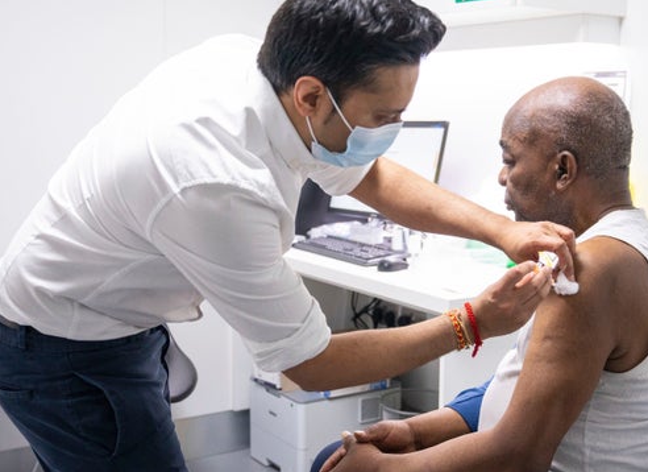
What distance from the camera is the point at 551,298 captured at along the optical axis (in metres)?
1.27

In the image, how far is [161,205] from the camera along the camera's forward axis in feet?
3.82

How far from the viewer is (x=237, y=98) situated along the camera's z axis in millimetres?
1271

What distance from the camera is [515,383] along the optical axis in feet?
4.60

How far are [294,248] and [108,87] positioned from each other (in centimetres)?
90

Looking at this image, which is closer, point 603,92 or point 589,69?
point 603,92

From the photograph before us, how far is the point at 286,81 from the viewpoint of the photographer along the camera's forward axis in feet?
4.14

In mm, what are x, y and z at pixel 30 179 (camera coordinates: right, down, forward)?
(-1013, -194, 2929)

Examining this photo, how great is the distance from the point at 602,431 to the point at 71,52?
7.63 ft

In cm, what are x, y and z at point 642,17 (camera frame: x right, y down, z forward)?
(91, -62, 232)

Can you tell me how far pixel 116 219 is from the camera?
1271 mm

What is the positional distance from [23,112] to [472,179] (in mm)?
1563

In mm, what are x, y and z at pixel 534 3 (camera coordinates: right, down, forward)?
(565, -625, 2199)

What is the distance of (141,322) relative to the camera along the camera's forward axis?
4.66ft

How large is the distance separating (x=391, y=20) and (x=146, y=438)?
2.63 ft

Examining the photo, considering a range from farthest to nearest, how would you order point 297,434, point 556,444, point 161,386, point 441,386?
1. point 297,434
2. point 441,386
3. point 161,386
4. point 556,444

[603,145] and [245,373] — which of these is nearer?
[603,145]

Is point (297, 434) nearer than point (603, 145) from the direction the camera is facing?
No

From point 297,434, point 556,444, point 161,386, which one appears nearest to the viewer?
point 556,444

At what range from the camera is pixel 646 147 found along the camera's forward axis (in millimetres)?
2330

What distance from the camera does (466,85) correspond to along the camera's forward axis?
116 inches

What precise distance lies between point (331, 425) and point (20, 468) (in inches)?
43.5

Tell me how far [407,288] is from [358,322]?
126cm
